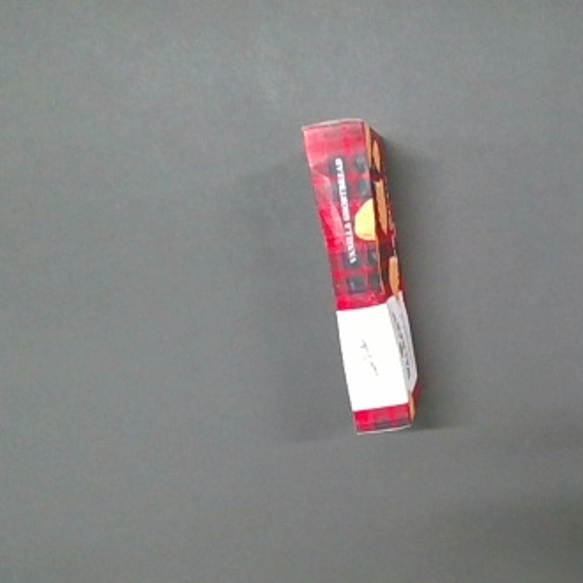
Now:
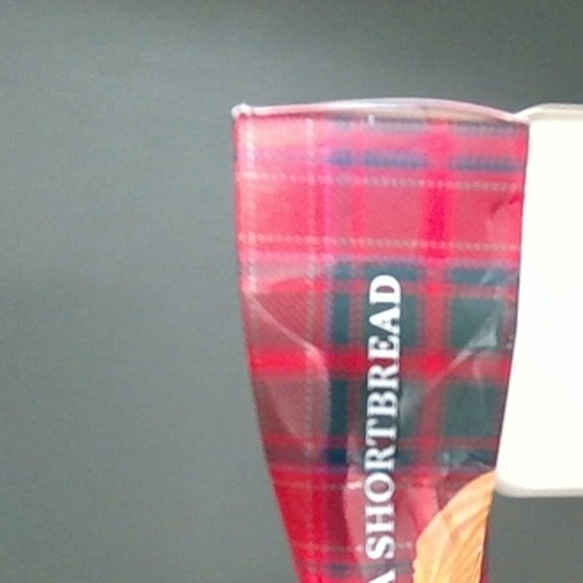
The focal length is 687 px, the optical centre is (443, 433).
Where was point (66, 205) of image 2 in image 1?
[386, 72]
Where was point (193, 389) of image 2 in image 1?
[509, 213]
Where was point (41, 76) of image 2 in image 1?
out of view
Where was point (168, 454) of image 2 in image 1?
[495, 278]
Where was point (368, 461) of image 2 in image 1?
out of view
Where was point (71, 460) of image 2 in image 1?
[415, 300]
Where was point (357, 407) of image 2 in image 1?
out of view
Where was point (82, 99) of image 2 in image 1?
out of view
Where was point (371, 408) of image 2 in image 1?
out of view
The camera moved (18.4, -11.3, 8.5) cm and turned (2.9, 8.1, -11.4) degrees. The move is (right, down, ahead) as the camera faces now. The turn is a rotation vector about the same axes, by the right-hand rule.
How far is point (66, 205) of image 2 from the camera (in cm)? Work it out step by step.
Same point in image 1: (386, 72)
Lens distortion: small
Corrected for the turn = (386, 72) rotated by (-2.9, -8.1, 11.4) degrees = (359, 97)
Parallax in x = 359 - 66 = 293 px
Pixels from centre = 359 - 443 = -84 px
Depth = (focal length · move right - pixels from centre · move ahead) / parallax = (687 · 18.4 - (-84) · 8.5) / 293 = (12640.8 - (-714)) / 293 = 13354.8 / 293 = 45.6 cm
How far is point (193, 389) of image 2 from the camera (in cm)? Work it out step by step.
Same point in image 1: (509, 213)
Lens distortion: small
Corrected for the turn = (509, 213) rotated by (-2.9, -8.1, 11.4) degrees = (450, 260)
Parallax in x = 450 - 193 = 257 px
Pixels from centre = 450 - 443 = 7 px
Depth = (focal length · move right - pixels from centre · move ahead) / parallax = (687 · 18.4 - 7 · 8.5) / 257 = (12640.8 - 59.5) / 257 = 12581.3 / 257 = 49.0 cm
